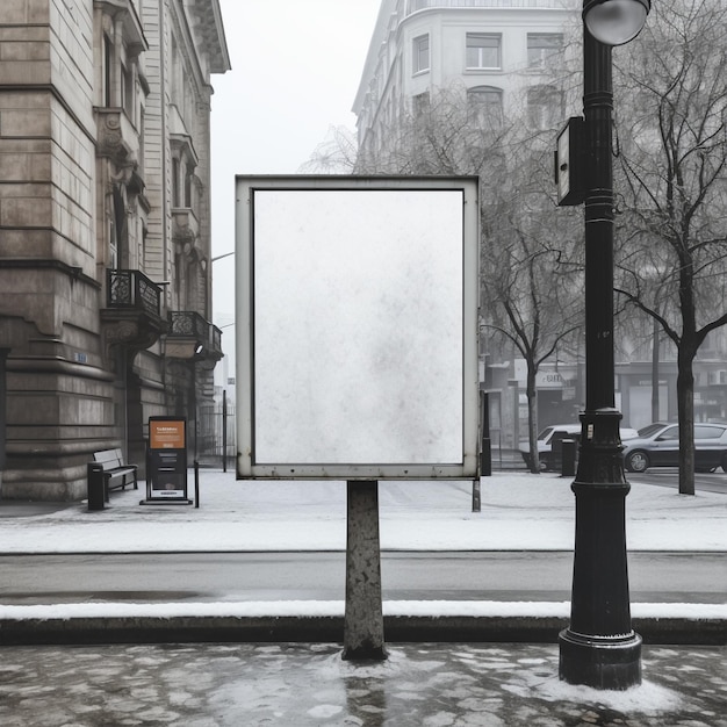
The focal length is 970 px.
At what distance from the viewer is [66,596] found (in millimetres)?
8445

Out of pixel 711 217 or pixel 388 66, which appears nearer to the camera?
pixel 711 217

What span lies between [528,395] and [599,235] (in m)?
23.5

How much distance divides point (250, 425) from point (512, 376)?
175 feet

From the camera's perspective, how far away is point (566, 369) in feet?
181

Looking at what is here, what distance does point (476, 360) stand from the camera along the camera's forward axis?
16.7ft

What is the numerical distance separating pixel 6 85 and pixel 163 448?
7610 mm

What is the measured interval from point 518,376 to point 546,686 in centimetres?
4129

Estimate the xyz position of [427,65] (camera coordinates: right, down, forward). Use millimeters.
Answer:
(3831, -17705, 57719)

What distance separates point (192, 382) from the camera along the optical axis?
37156mm

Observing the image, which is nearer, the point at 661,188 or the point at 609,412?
the point at 609,412

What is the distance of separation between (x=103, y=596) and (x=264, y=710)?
4.21 m

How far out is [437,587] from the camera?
892 cm

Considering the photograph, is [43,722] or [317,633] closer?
[43,722]

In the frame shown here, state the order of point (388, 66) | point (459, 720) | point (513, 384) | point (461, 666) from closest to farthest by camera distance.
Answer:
point (459, 720)
point (461, 666)
point (513, 384)
point (388, 66)

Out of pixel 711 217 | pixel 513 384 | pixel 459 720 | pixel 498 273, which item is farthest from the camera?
pixel 513 384

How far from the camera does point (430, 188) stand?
5.26m

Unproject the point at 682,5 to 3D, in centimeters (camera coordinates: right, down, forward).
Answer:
(598, -672, 1822)

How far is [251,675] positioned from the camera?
525 centimetres

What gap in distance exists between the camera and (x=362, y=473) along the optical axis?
5160 mm

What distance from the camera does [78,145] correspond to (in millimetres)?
20672

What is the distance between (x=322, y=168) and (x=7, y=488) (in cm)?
1576

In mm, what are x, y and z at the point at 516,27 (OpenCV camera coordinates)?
(8979, -19766, 57094)
